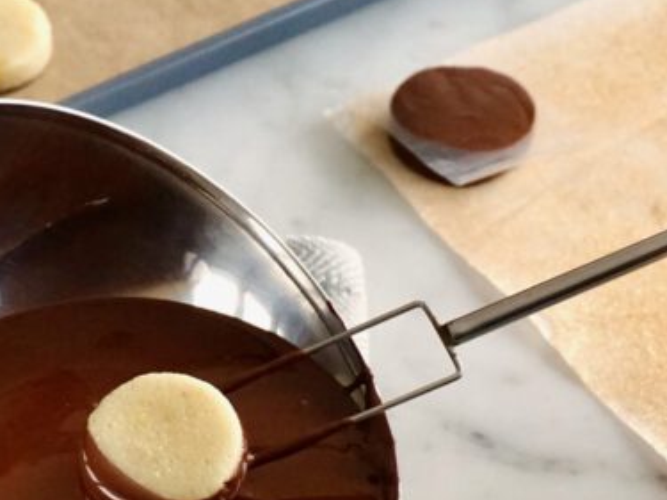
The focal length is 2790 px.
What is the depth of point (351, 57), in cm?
77.2
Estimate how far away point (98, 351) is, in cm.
60.7
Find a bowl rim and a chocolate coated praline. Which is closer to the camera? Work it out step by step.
Bowl rim: at (217, 200), depth ≈ 62.3 cm
Chocolate coated praline: at (461, 123), depth ≈ 73.1 cm
Comparison: 62.3 < 73.1
Closer: bowl rim
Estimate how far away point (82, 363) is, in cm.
60.3
